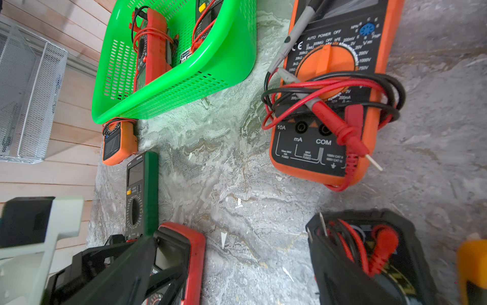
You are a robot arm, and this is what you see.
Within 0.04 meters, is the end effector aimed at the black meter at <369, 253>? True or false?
False.
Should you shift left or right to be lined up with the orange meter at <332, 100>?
right
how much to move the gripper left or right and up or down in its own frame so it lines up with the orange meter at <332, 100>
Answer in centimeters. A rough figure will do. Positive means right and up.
8, 6
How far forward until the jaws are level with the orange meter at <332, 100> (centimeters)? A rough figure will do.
7
